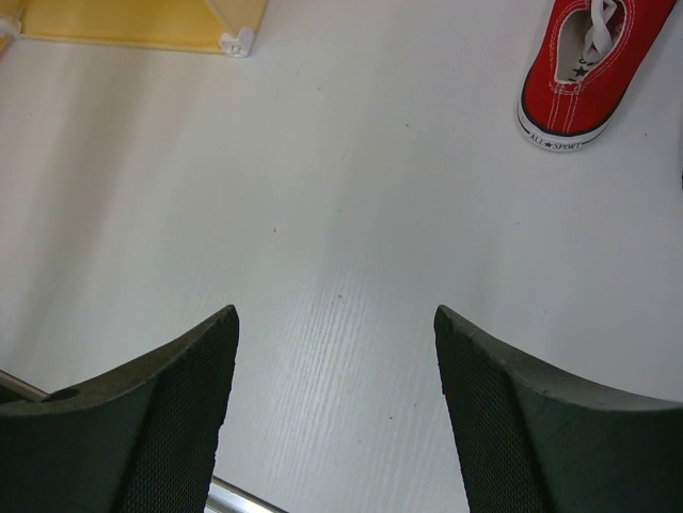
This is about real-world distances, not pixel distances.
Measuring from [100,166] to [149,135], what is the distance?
0.213 ft

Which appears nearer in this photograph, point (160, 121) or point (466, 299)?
point (466, 299)

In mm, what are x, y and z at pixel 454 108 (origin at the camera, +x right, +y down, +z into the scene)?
(94, -122, 340)

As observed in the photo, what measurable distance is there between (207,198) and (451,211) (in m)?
0.222

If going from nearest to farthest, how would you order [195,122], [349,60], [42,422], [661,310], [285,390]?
[42,422]
[661,310]
[285,390]
[349,60]
[195,122]

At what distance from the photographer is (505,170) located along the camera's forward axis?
1.044 feet

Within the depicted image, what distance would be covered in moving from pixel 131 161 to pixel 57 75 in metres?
0.179

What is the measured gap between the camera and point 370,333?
0.321 metres

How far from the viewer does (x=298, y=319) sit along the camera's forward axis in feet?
1.115

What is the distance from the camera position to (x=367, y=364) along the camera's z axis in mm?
317

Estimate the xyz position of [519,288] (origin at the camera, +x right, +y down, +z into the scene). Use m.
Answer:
(0.129, 0.022, 0.298)

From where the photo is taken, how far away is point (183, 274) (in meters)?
0.380

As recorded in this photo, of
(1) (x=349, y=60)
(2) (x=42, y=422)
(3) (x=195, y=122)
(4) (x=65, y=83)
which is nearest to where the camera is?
(2) (x=42, y=422)

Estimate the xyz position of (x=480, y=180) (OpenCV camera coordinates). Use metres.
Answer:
(0.109, -0.060, 0.322)

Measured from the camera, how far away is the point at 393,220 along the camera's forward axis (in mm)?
335

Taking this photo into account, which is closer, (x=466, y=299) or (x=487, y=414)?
(x=487, y=414)

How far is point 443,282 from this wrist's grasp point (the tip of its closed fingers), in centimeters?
18.3

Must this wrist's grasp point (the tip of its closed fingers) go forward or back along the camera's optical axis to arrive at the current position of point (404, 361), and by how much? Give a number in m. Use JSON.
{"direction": "forward", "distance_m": 0.160}

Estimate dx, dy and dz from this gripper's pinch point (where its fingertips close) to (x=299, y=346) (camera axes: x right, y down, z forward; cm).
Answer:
(-3.0, 5.1, 18.6)

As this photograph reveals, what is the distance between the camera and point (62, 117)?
1.542 ft

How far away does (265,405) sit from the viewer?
1.091 feet

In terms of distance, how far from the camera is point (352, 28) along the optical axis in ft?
1.264

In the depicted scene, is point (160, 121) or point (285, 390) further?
point (160, 121)

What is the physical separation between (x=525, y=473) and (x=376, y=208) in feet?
0.906

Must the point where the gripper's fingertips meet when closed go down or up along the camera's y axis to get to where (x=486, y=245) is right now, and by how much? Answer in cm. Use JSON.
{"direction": "up", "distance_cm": 3.0}

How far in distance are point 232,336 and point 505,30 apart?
0.342 m

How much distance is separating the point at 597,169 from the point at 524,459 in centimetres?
28.8
